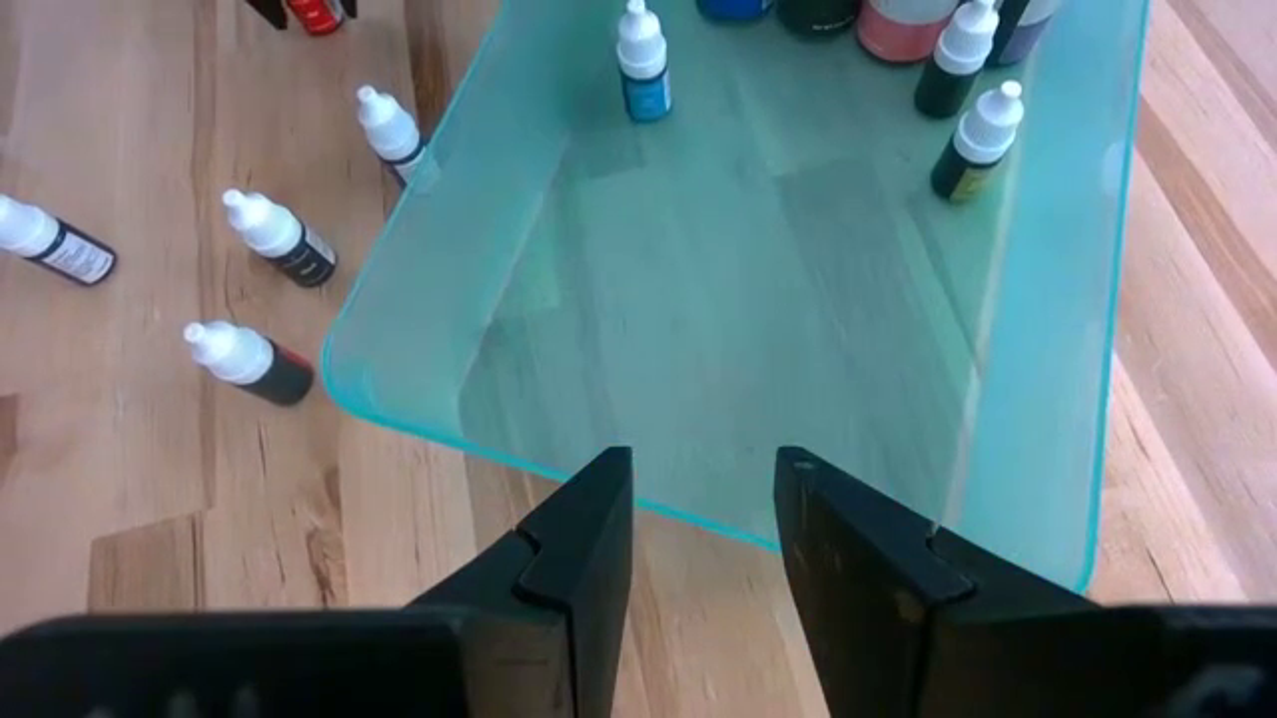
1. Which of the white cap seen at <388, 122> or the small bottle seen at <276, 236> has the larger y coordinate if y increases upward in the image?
the white cap
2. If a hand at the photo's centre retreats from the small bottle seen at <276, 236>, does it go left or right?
right
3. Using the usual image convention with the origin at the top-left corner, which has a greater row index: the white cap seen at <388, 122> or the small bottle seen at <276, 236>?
the small bottle
